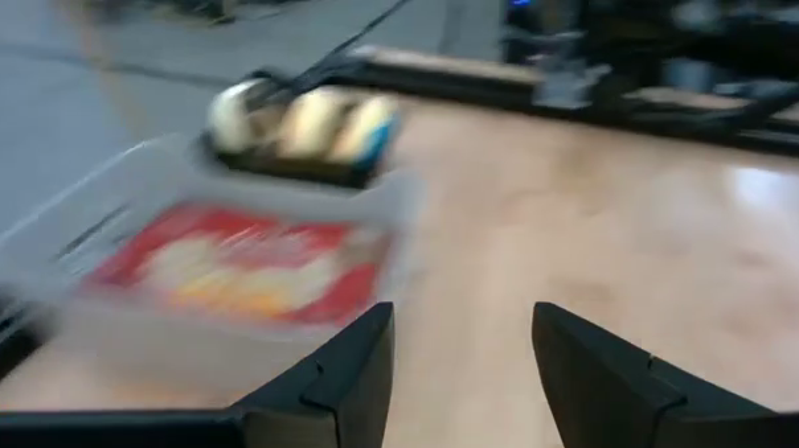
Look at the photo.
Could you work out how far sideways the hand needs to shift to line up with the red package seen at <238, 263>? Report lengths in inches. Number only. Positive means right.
-4.9
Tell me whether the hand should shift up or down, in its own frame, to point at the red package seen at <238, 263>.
down
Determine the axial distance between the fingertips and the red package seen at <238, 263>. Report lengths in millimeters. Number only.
144
